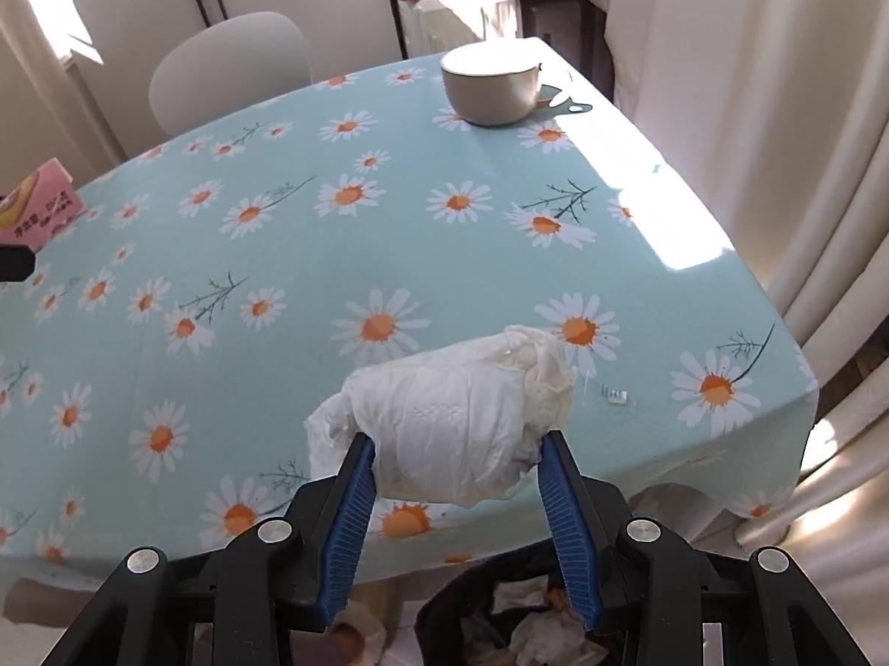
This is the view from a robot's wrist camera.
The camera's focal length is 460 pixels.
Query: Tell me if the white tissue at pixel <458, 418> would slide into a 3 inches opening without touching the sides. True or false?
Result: true
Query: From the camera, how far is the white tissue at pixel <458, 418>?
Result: From the viewpoint of this photo, the white tissue at pixel <458, 418> is 11.3 centimeters away.
